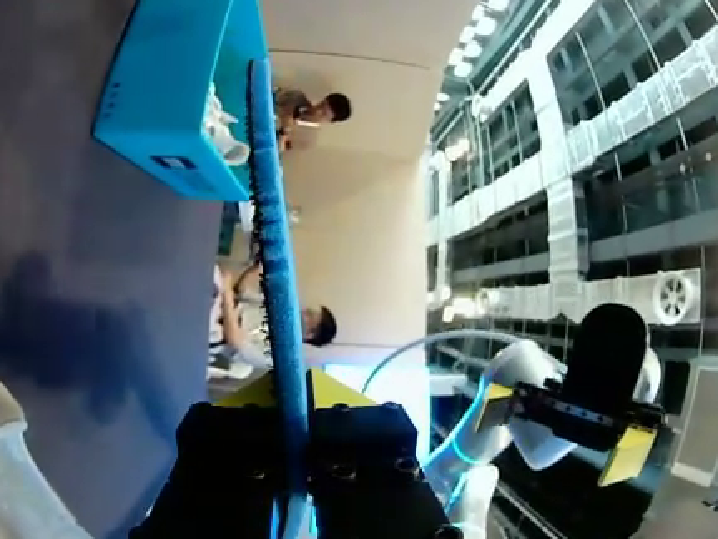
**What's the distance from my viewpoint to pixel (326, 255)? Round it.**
About 246 cm

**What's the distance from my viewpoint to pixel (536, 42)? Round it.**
About 429 cm

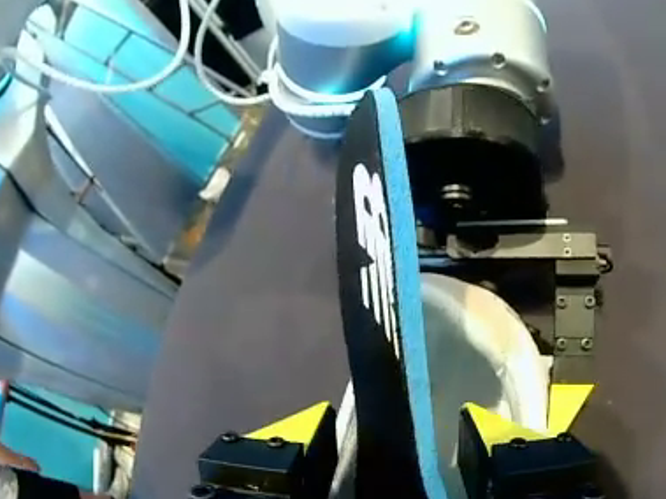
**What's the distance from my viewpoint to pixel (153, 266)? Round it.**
About 82 cm

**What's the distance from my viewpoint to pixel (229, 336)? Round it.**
About 34 cm

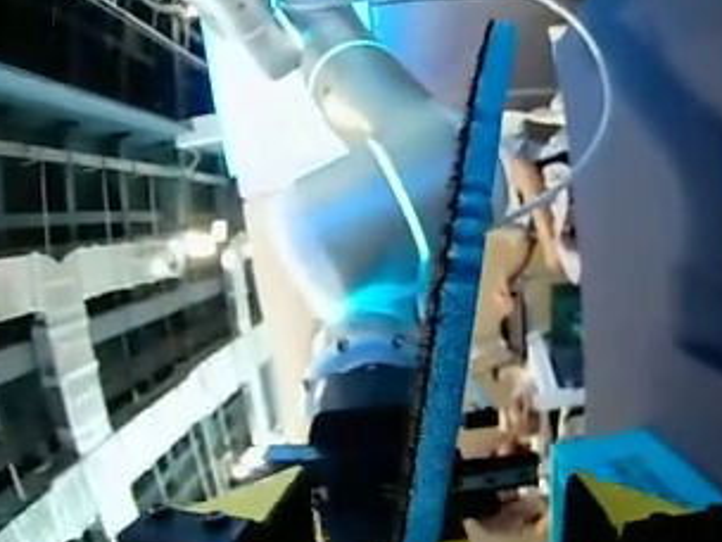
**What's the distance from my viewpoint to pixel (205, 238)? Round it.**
About 682 cm

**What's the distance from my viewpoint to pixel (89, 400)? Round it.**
About 425 cm

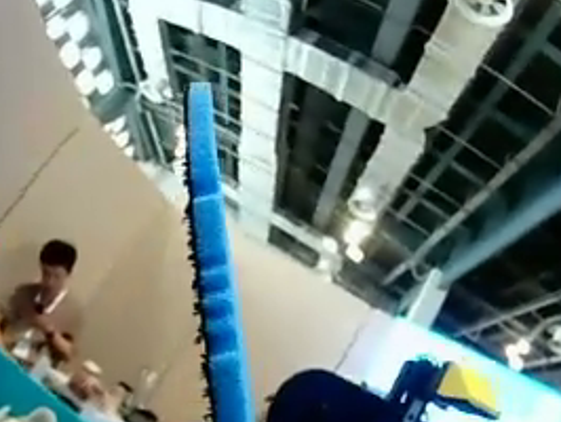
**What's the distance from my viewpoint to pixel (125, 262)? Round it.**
About 268 cm

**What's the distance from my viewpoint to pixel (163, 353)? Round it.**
About 237 cm

